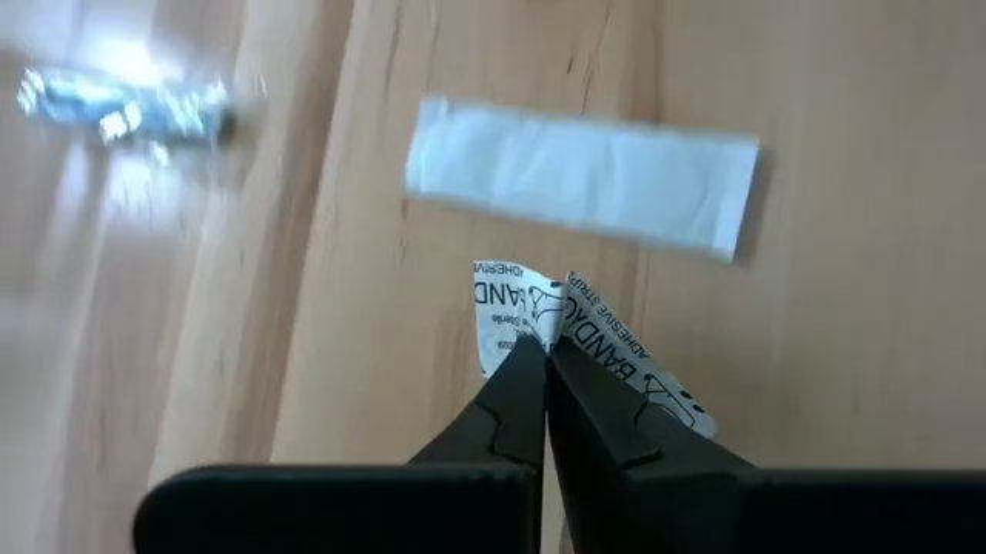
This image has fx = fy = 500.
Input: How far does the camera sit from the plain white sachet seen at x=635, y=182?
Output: Maybe 126 mm.
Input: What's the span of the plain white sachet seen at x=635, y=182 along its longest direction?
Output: 91 mm end to end.
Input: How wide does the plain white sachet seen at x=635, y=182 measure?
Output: I'd say 29 mm.
